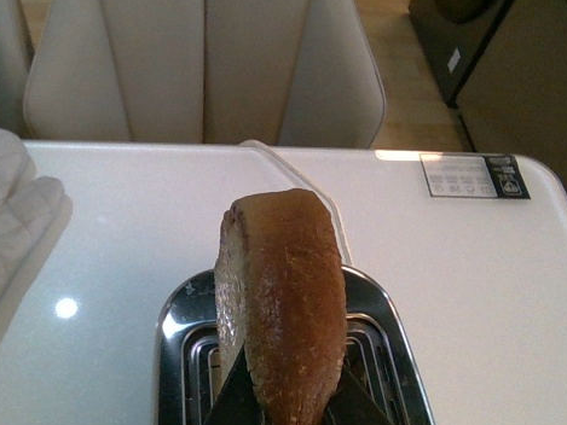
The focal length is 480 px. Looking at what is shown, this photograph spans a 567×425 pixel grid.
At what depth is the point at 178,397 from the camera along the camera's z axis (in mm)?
251

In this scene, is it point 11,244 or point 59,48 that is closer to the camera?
point 11,244

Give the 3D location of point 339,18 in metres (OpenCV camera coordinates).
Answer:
(0.074, -0.263, 0.671)

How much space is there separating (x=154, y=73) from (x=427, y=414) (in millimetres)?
590

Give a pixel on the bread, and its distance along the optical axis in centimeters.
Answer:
[281,284], 8.3 centimeters

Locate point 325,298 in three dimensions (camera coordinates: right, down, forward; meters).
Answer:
(0.007, 0.015, 0.083)

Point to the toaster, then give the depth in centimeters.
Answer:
[181, 344], 26.8 centimeters

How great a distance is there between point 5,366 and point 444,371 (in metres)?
0.425

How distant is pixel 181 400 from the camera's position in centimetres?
25.0

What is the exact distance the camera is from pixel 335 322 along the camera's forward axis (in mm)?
82

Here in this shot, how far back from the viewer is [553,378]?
0.504m

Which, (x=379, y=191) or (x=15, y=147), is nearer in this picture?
(x=15, y=147)

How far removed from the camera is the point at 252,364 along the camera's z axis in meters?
0.078

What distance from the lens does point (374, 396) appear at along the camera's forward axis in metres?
0.275

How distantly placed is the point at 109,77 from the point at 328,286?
659 millimetres

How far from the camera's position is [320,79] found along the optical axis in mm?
707

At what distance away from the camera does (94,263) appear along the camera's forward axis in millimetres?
495

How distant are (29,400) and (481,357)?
442mm

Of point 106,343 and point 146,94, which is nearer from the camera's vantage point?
point 106,343
